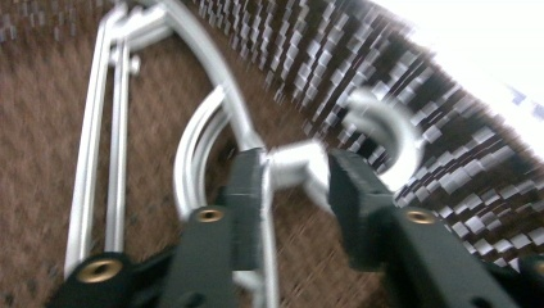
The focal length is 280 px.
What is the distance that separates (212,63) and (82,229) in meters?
0.150

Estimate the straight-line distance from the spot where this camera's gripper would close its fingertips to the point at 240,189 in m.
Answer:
0.038

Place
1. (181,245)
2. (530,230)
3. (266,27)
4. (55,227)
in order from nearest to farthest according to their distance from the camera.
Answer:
1. (181,245)
2. (530,230)
3. (55,227)
4. (266,27)

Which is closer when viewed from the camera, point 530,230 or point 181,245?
point 181,245

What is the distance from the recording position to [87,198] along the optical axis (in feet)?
0.595

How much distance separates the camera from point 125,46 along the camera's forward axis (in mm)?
227

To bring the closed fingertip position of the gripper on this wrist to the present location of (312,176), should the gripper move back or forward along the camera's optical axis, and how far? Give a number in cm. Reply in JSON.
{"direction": "forward", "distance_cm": 3.8}

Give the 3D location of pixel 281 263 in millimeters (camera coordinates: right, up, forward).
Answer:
(7, -75, 188)

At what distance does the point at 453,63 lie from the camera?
0.415ft

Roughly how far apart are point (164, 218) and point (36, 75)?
155 mm

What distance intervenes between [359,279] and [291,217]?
6.3 centimetres

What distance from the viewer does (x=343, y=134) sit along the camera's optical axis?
20.9 cm

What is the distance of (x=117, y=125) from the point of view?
8.10 inches

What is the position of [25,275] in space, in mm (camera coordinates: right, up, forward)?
(-141, -70, 159)

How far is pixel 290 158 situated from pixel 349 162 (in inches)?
2.21

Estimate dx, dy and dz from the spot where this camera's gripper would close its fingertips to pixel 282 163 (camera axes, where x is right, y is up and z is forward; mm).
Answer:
(-4, 1, 35)

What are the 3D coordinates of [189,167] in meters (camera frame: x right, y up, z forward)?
(-0.056, -0.010, 0.189)

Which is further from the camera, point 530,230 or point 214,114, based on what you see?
point 214,114

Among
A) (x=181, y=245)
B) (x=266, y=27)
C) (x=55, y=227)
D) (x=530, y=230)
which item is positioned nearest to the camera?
(x=181, y=245)

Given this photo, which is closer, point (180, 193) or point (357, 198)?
point (357, 198)

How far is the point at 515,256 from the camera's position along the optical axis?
0.467 ft

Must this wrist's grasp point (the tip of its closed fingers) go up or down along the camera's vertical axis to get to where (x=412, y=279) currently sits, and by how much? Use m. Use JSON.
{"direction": "down", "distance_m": 0.019}

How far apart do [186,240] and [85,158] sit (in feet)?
0.564

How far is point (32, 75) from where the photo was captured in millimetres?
213

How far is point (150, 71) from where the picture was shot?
0.766 ft

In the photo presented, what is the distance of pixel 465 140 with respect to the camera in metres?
0.135

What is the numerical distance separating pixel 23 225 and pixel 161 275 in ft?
0.542
